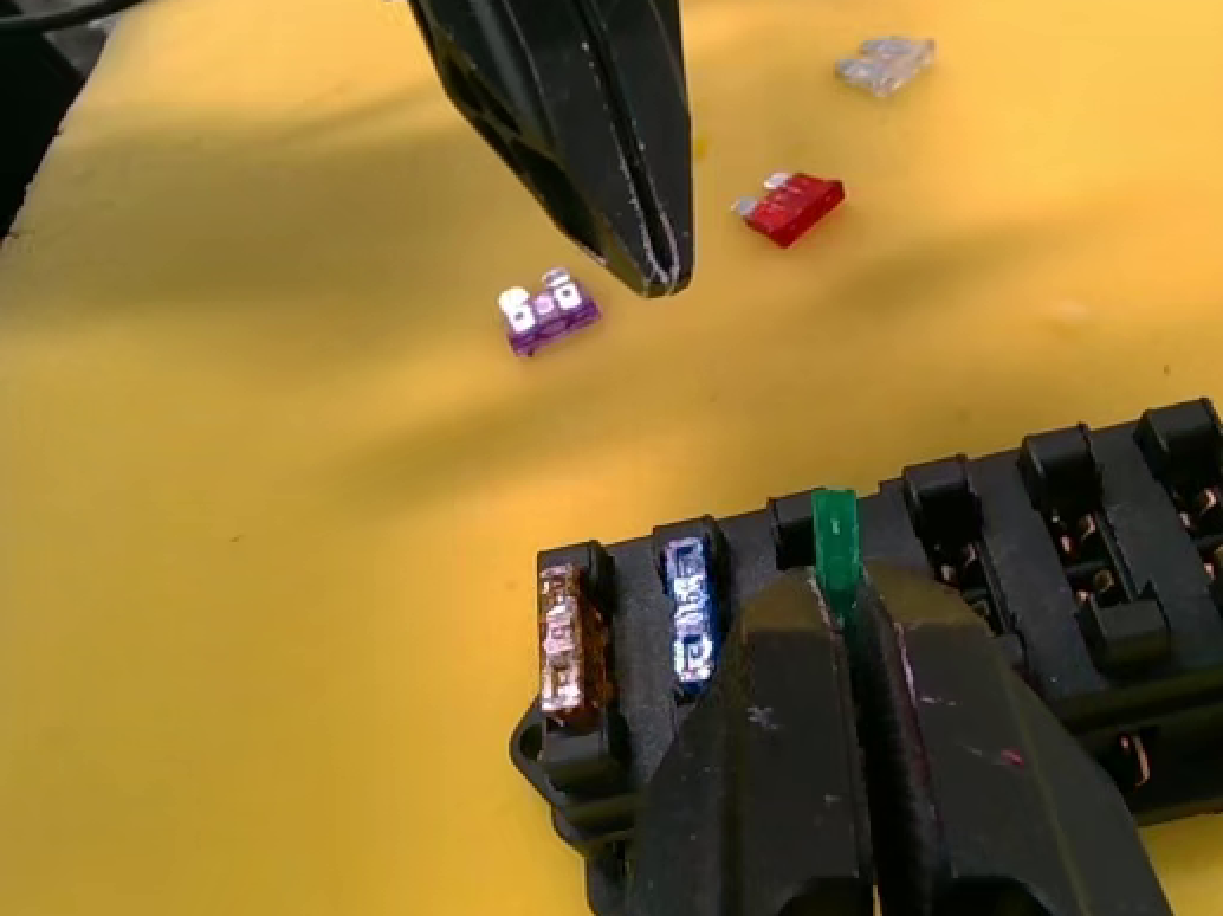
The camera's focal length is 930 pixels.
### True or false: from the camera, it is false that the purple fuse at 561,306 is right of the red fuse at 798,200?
True.

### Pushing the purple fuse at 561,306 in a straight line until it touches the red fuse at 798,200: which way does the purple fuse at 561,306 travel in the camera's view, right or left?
Right.

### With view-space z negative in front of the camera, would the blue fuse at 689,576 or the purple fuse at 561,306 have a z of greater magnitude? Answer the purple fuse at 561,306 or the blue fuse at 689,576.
The purple fuse.

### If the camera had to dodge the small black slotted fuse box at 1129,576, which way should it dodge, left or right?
Left.

